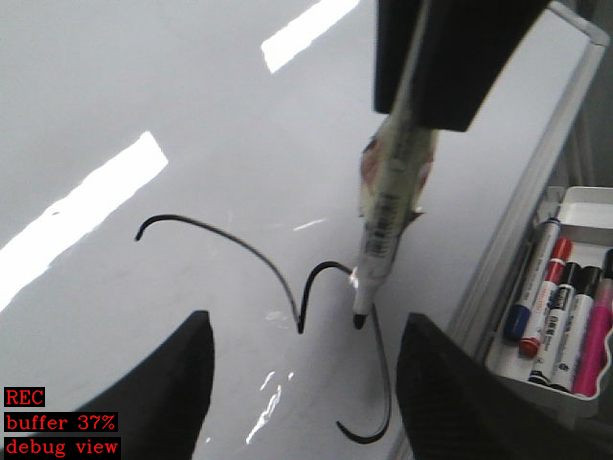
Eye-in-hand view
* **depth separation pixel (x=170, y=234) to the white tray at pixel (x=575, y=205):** 36 cm
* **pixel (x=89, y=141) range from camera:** 26 cm
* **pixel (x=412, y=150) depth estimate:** 16 cm
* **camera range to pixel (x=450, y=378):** 8 cm
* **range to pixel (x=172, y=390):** 8 cm
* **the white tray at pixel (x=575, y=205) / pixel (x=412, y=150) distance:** 54 cm
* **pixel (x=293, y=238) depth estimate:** 27 cm
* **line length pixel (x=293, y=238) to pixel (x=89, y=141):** 12 cm
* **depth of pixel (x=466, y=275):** 30 cm
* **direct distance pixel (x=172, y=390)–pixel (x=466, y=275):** 25 cm
